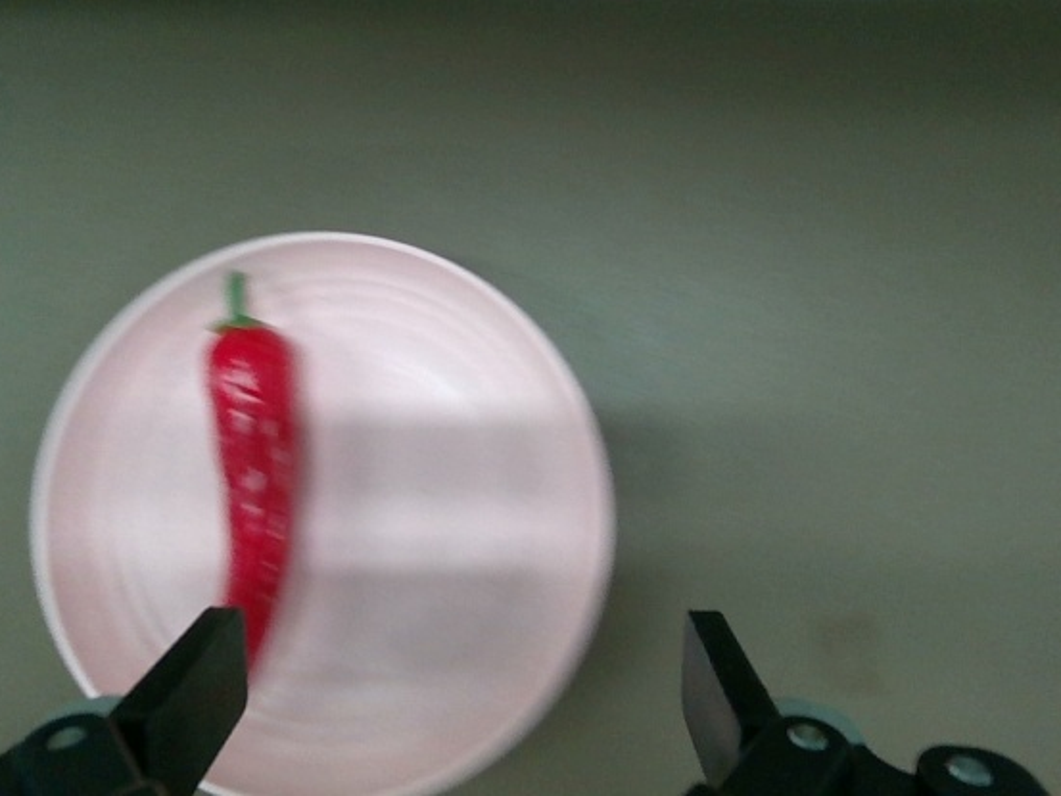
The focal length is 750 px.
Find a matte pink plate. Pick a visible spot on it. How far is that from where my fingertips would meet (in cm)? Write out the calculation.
Where the fingertips would meet: at (467, 625), depth: about 16.4 cm
Matte pink plate: at (469, 451), depth: about 27.8 cm
Ahead = object depth - fingertip depth = 27.8 - 16.4 = 11.4 cm
Right of the fingertips: about -0.7 cm
Down from the fingertips: about -2.2 cm
Straight-line distance = sqrt(ahead^2 + right^2 + down^2) = sqrt(11.4^2 + (-0.7)^2 + (-2.2)^2) = 11.6 cm
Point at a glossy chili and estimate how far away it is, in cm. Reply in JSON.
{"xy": [254, 470], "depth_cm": 26.3}
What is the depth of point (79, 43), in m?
0.300
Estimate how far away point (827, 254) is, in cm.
28.9
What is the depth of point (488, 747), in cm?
25.4
